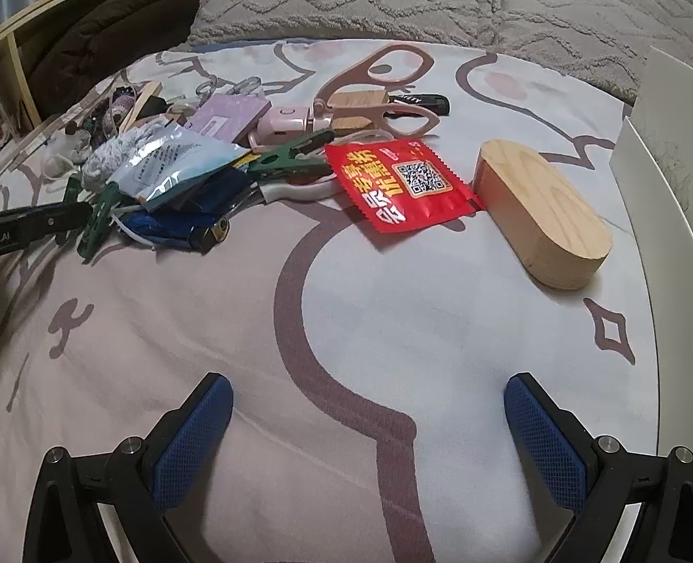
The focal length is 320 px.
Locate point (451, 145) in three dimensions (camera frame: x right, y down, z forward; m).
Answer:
(0.068, -0.090, 0.191)

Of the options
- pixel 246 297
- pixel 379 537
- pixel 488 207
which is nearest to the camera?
pixel 379 537

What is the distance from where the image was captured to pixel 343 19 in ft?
1.44

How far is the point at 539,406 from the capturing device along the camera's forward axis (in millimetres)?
76

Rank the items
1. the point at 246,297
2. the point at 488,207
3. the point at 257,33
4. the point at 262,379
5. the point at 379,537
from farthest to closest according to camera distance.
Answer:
the point at 257,33
the point at 488,207
the point at 246,297
the point at 262,379
the point at 379,537

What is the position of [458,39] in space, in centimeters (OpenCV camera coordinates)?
(18.2, -41.8, 41.2)

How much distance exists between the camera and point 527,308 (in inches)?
4.51

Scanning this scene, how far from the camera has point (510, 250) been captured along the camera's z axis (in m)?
0.13

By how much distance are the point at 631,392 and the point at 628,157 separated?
0.594ft

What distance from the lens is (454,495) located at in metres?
0.08

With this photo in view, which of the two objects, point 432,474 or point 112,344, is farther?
point 112,344

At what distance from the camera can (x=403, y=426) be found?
0.302 feet

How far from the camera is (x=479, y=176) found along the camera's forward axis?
5.90 inches

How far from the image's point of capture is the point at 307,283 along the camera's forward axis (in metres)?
0.13

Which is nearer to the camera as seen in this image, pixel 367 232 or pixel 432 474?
pixel 432 474

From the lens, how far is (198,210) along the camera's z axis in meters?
0.16

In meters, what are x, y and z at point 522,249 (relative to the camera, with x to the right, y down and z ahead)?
(0.077, -0.014, 0.127)

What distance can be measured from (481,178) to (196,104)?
259 millimetres

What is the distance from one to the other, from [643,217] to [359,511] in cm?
21.7

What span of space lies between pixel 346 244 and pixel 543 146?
0.18m

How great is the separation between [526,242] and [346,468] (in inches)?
4.48

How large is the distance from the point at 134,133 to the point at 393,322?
0.23 meters

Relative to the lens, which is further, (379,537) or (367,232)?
(367,232)
